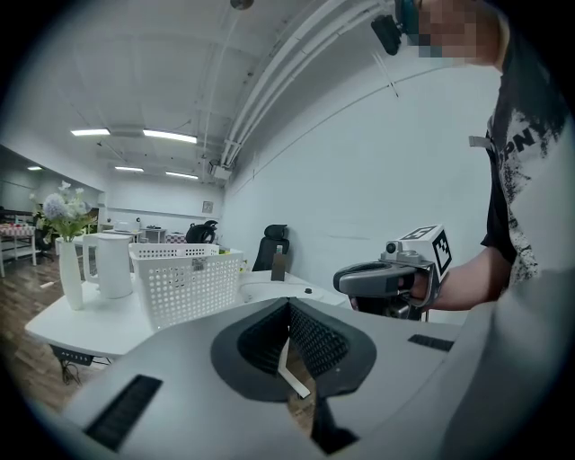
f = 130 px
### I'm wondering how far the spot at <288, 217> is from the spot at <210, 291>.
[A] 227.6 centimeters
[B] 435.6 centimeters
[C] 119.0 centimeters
[C] 119.0 centimeters

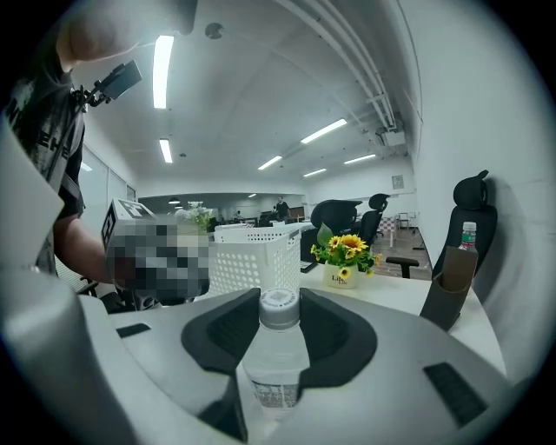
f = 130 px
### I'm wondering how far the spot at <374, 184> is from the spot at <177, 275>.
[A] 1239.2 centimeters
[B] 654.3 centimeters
[B] 654.3 centimeters

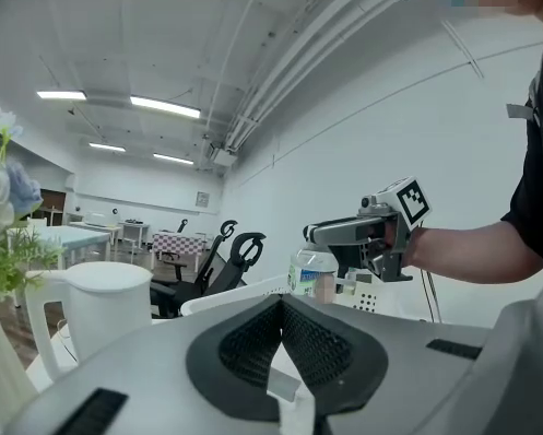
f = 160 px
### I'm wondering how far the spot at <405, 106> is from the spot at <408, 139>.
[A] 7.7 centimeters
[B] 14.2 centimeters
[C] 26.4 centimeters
[C] 26.4 centimeters

